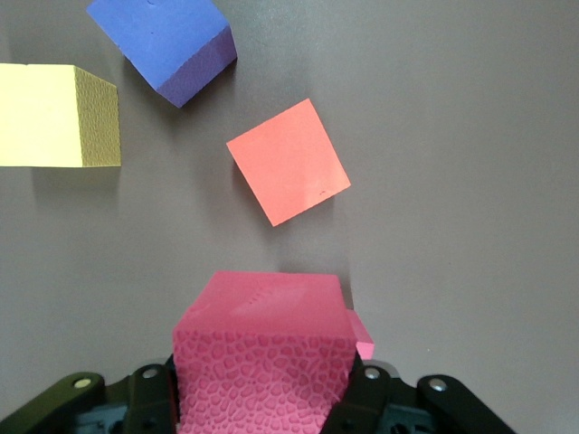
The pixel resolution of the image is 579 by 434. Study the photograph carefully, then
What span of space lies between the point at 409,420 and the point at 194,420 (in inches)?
2.74

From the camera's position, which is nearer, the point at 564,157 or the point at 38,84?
the point at 38,84

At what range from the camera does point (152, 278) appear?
0.292 m

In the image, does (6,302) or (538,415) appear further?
(538,415)

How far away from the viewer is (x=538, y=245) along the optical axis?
311 millimetres

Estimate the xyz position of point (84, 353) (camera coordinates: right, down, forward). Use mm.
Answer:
(-178, 114, 298)

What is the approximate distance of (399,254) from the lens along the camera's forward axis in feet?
0.995

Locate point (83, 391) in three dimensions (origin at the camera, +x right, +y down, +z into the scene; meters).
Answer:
(-0.062, 0.050, 0.103)

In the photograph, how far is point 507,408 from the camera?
33.5 centimetres

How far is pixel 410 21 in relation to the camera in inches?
10.76

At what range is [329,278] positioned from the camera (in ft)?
0.540

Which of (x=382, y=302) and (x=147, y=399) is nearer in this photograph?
(x=147, y=399)

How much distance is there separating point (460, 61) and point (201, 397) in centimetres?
30.0

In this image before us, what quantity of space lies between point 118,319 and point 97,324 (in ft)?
0.061

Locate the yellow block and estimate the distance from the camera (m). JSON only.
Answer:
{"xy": [54, 116], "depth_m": 0.210}

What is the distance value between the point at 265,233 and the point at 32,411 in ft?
0.682

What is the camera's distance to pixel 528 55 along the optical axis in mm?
283

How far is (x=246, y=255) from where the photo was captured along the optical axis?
0.294m

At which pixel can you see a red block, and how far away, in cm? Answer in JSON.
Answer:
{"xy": [262, 316], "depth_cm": 12.2}

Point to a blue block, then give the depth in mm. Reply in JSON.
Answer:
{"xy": [167, 41], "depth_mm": 209}
